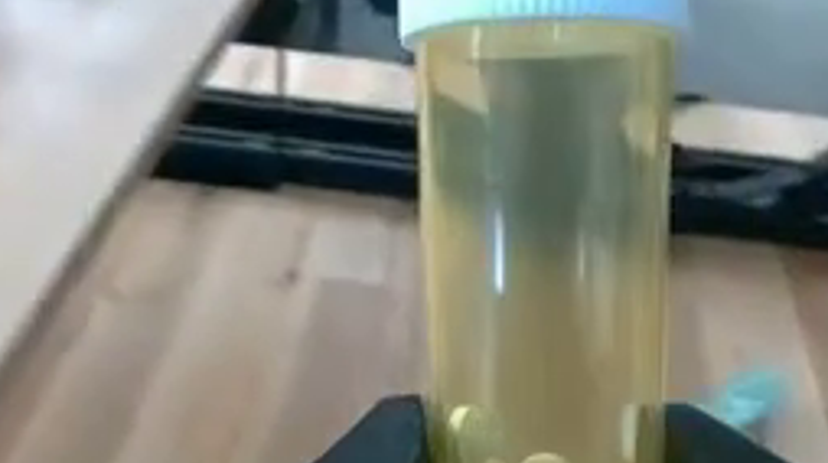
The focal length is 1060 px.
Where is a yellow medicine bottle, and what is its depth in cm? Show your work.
Position in the image: (542, 14)
Edge pixels: (428, 303), (663, 303)
Span in the image = 663 - 428 = 235 px
Actual span ~ 2.1 cm
Depth = focal length * actual span / span in the image = 1060 * 2.1 / 235 = 9.5 cm
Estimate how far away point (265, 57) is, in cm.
72.8
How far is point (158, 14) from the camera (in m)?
0.44
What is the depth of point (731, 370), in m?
0.52
